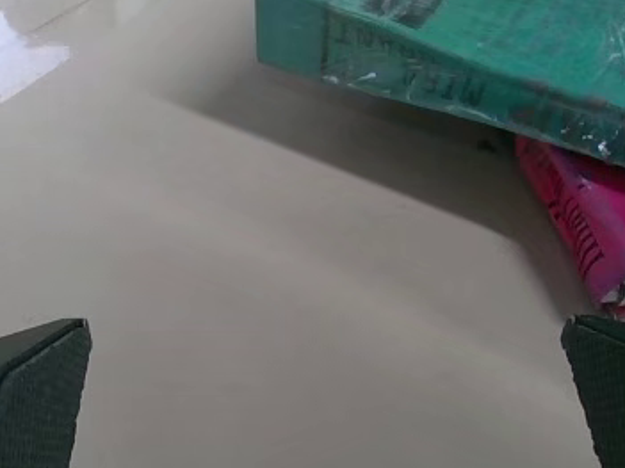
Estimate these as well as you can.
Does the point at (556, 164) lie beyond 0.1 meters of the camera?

yes

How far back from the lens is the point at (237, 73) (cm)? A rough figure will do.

It's roughly 24 centimeters from the lens.

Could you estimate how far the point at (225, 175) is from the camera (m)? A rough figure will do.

The point at (225, 175) sits about 0.21 meters away.

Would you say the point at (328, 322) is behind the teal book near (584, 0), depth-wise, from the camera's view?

no

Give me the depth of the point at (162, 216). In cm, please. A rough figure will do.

The camera is 20 centimeters from the point at (162, 216).

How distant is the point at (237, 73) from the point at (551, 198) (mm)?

About 111 millimeters, straight-line.

